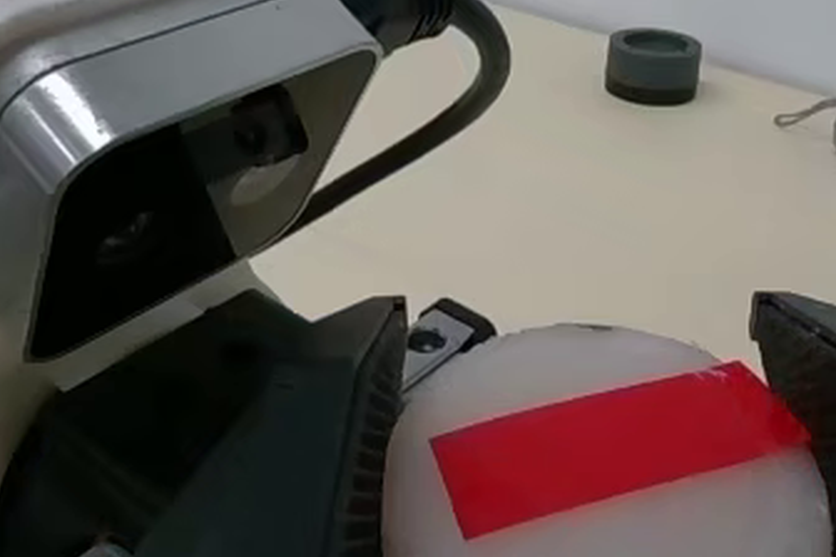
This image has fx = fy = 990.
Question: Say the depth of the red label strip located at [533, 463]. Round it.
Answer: Depth: 8 centimeters.

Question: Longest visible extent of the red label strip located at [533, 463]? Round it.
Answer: 3 centimeters or so.

